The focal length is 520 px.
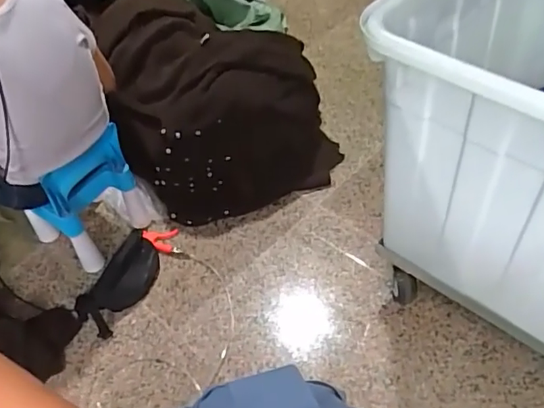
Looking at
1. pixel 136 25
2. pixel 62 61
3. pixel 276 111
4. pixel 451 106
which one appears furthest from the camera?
pixel 136 25

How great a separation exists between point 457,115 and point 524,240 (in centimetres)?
28.6

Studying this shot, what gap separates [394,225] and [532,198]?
400mm

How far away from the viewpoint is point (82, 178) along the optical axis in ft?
4.463

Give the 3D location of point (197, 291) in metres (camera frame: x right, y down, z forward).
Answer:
(-0.210, 0.248, 1.433)

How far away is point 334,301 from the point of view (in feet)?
4.596

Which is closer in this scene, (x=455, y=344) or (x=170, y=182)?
(x=455, y=344)

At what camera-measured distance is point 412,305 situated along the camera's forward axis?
1361 mm

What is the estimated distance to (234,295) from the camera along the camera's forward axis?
1.424m

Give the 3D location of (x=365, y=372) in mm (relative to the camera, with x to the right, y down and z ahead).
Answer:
(234, 420, 1249)

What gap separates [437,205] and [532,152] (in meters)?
0.316

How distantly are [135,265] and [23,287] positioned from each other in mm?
339

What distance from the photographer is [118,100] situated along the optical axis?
1.557 m

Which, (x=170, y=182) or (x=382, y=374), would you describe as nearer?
(x=382, y=374)

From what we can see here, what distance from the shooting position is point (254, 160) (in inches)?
60.38

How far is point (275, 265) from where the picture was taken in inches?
58.46

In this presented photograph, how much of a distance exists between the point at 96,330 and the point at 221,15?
4.825 feet

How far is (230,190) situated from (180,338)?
0.511m

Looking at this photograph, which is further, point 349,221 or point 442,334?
point 349,221

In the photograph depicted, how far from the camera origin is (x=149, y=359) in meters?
1.307

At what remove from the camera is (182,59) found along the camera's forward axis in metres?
1.557

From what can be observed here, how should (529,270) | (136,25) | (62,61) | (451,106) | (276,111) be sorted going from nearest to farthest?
1. (451,106)
2. (529,270)
3. (62,61)
4. (276,111)
5. (136,25)

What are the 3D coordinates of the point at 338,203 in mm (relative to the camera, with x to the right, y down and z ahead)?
(210, 2, 1651)
